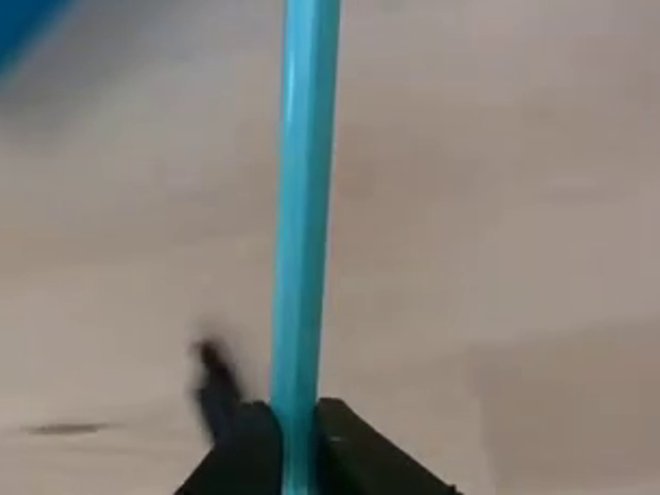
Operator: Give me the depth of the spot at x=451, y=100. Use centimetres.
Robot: 19.9 centimetres
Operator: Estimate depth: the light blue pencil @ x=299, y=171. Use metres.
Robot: 0.092 metres
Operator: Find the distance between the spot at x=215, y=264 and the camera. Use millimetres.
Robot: 202 millimetres
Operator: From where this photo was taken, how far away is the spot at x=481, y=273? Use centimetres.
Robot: 20.5 centimetres
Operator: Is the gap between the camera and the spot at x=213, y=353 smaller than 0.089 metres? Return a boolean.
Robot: false
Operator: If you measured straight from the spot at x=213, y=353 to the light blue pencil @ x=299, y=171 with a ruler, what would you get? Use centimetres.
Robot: 12.3 centimetres
